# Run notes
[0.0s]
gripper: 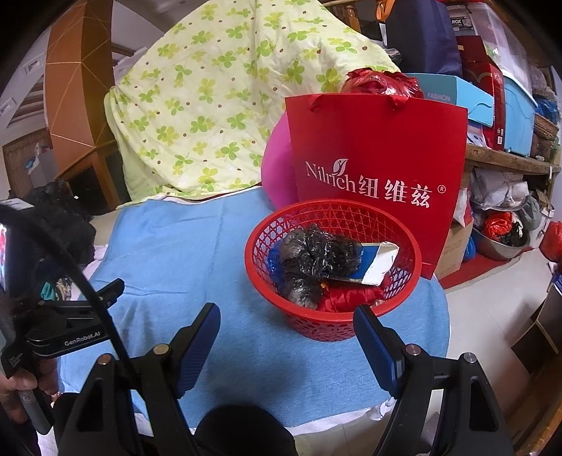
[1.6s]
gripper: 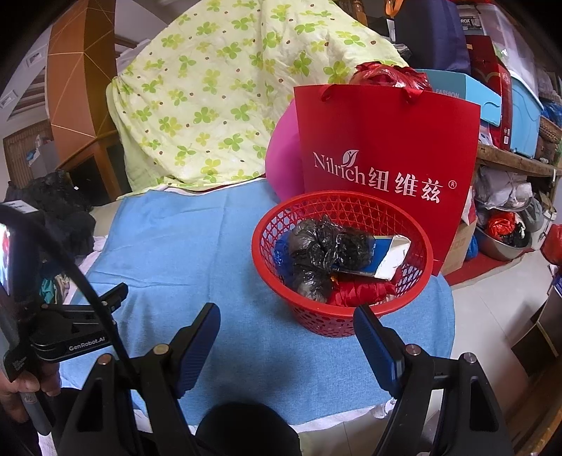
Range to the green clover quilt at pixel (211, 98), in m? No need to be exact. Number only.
0.86
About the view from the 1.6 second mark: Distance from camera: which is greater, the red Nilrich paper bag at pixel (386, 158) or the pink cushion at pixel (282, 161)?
pink cushion
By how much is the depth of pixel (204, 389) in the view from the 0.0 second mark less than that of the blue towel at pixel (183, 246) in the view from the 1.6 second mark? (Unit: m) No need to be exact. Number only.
0.28
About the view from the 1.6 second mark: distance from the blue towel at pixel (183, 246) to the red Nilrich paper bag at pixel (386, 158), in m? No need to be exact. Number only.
0.52
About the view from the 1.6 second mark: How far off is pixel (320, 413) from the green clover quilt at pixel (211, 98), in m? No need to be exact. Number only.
1.26
